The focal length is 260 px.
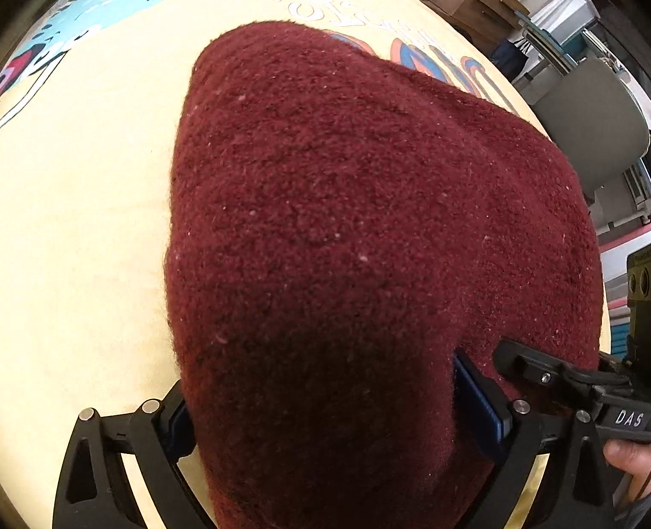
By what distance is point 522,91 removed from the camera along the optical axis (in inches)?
46.93

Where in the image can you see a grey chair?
[595,121]

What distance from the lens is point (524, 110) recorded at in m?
0.345

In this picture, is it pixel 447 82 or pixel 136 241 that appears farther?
pixel 447 82

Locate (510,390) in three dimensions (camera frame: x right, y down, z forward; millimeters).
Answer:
(107, 72, 113)

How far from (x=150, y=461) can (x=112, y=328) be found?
0.083 m

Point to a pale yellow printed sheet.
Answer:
(75,244)

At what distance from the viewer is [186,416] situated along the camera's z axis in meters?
0.070

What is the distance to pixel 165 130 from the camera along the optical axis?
0.128 m

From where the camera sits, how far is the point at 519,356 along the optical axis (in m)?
0.110

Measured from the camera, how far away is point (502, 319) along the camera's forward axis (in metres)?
0.118

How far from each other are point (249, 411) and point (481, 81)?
503 mm

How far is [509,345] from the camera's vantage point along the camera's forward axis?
0.375ft

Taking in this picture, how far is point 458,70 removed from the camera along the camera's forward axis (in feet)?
0.909

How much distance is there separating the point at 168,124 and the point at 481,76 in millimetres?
476

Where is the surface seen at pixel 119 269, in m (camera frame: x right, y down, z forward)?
(-0.103, 0.001, 0.103)

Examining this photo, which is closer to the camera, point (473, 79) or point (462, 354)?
point (462, 354)

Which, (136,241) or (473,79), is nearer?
(136,241)
